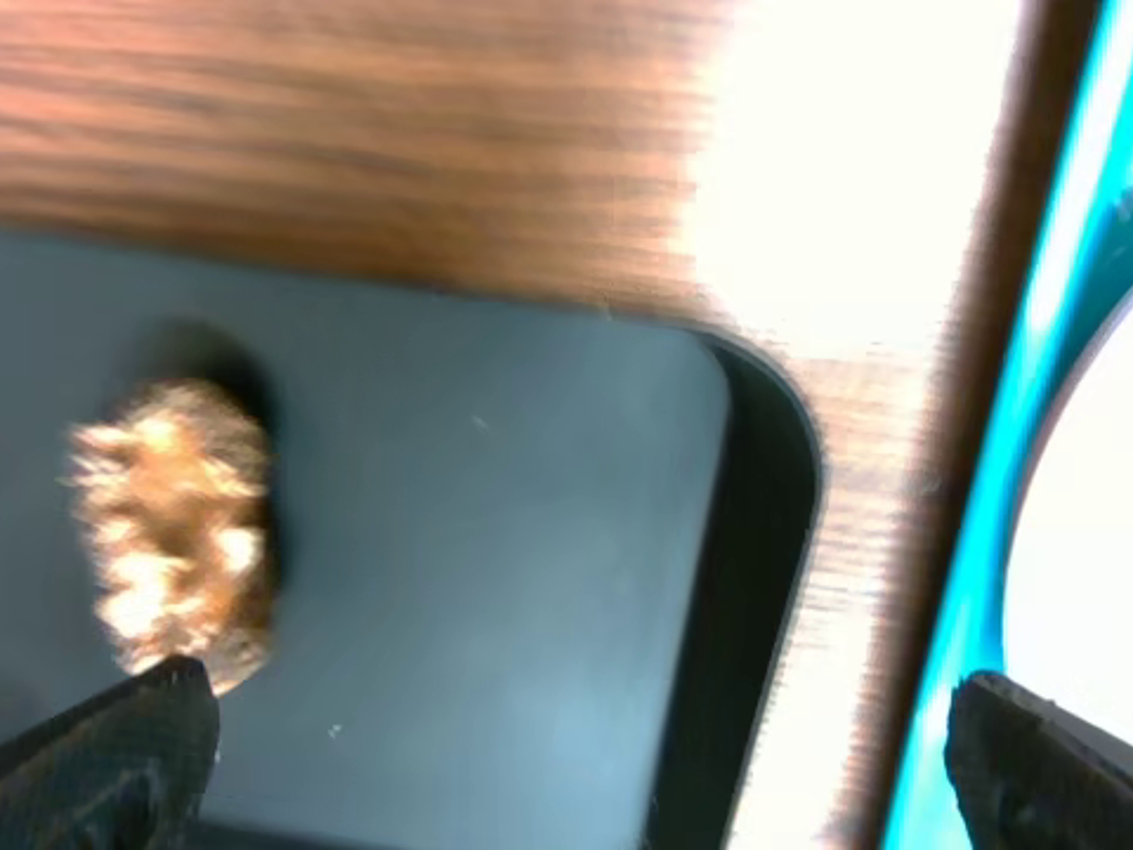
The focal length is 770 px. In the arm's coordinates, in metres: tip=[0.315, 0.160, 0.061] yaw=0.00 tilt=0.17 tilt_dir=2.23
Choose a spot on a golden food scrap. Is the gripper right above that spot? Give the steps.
Golden food scrap: pixel (171, 463)
Going straight down, the gripper lands at: (616, 486)
Error right in the picture ≈ -0.087 m
Error up in the picture ≈ 0.007 m
Picture right, in the arm's axes = (cos(yaw), sin(yaw)) = (cos(0.00), sin(0.00)) = (1.000, 0.000)
Picture up, in the arm's axes = (-sin(yaw), cos(yaw)) = (0.000, 1.000)
Move = error right × picture right + error up × picture up = -0.087 × (1.000, 0.000) + 0.007 × (0.000, 1.000) = (-0.087, 0.007) m
New position = tip + move = (0.315, 0.160) + (-0.087, 0.007) = (0.228, 0.167) m
Length of the move = √((-0.087)² + 0.007²) = 0.087 m
Lined up (within 0.02 m)? 0.087 ≥ 0.02, so no
